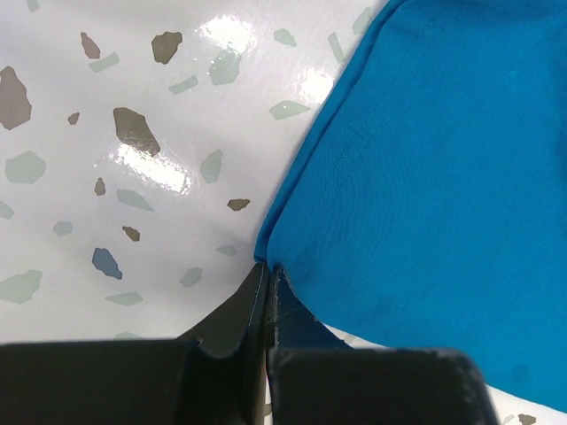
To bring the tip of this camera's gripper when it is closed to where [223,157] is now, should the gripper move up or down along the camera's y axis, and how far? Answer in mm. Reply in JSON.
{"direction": "up", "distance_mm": 47}

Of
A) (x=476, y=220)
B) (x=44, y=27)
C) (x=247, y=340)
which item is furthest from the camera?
(x=476, y=220)

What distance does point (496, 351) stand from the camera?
17.8 cm

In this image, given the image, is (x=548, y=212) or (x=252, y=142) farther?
(x=548, y=212)

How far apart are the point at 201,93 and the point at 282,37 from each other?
0.04 metres

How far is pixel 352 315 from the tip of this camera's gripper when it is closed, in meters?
0.04

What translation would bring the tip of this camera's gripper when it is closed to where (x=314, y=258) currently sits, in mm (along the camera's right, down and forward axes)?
(19, -6, 1)

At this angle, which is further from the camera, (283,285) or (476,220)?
(476,220)

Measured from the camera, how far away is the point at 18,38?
0.377 ft

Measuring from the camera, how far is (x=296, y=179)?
0.14m

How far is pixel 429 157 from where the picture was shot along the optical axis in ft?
0.46

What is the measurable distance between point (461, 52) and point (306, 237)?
94mm

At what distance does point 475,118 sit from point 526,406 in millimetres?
169

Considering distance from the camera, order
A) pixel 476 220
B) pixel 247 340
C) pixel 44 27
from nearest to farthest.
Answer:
pixel 247 340
pixel 44 27
pixel 476 220

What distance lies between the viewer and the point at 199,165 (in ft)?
0.44

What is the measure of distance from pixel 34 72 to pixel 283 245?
0.11m

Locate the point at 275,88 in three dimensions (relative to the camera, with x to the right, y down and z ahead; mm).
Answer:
(-5, -47, 128)

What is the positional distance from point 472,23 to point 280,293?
0.400 ft

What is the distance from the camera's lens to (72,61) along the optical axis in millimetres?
118

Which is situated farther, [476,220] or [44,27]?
[476,220]

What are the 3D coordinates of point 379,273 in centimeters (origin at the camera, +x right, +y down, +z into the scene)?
(4.1, 2.6, 15.5)

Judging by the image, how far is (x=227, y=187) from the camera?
0.14 m

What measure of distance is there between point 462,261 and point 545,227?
4.2cm

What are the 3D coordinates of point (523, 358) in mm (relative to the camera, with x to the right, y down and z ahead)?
(125, 76, 182)

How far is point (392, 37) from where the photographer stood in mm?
127

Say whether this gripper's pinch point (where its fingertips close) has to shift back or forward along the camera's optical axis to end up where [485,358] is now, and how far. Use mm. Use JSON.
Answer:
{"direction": "forward", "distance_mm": 31}

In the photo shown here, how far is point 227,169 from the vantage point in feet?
0.45
